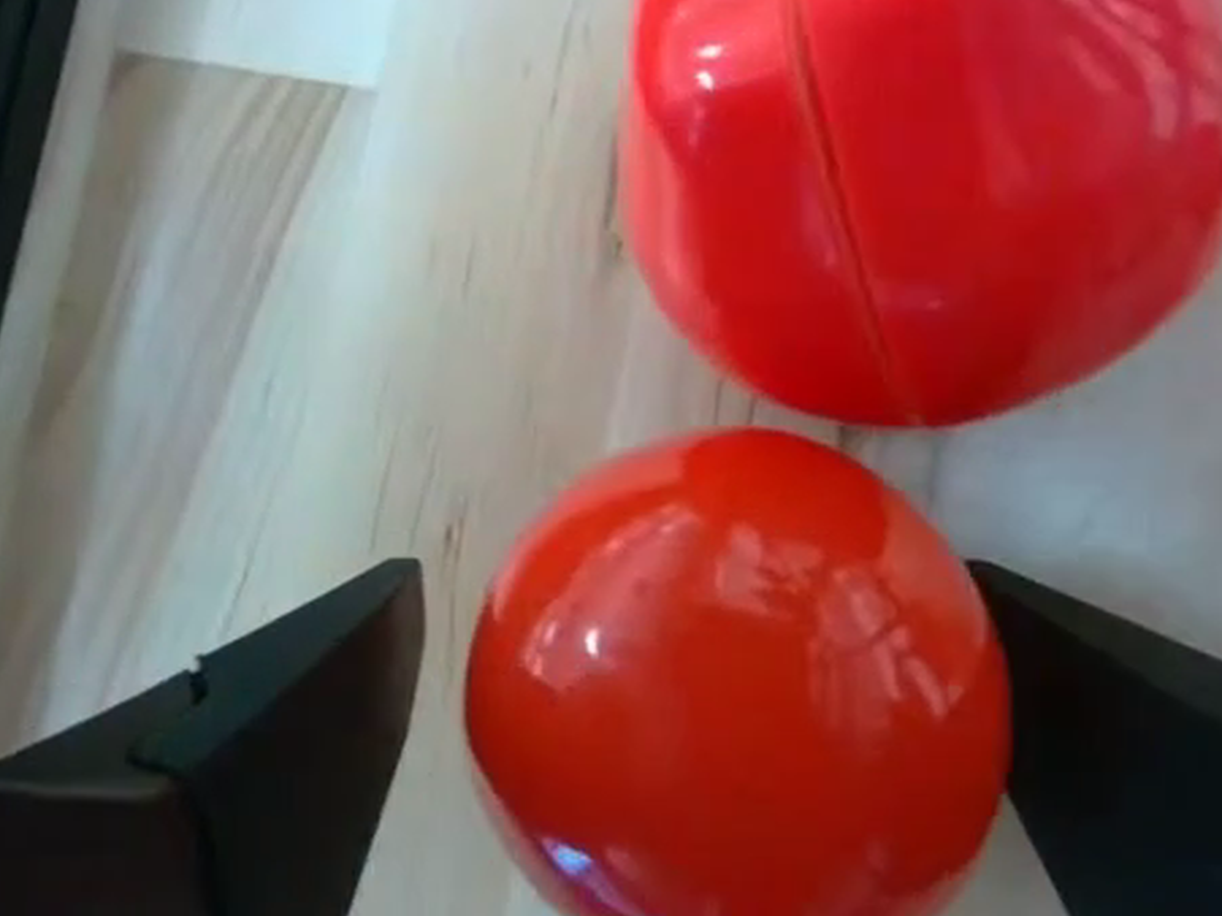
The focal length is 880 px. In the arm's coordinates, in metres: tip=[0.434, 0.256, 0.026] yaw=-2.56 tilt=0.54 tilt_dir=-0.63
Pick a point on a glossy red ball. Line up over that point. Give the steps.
Glossy red ball: at (738, 668)
Going straight down, the gripper lands at: (689, 598)
Offset right in the picture ~ 0.008 m
Offset up in the picture ~ -0.005 m
Picture right, in the arm's axes = (cos(yaw), sin(yaw)) = (cos(-2.56), sin(-2.56)) = (-0.836, -0.549)
Picture up, in the arm's axes = (-sin(yaw), cos(yaw)) = (0.549, -0.836)
Move = offset right * picture right + offset up * picture up = 0.008 * (-0.836, -0.549) + (-0.005) * (0.549, -0.836) = (-0.009, 0.000) m
New position = tip + move = (0.434, 0.256) + (-0.009, 0.000) = (0.425, 0.256) m
Distance to move = sqrt((-0.009)**2 + 0.000**2) = 0.009 m
Lined up already (within 0.02 m)? 0.009 < 0.02, so yes
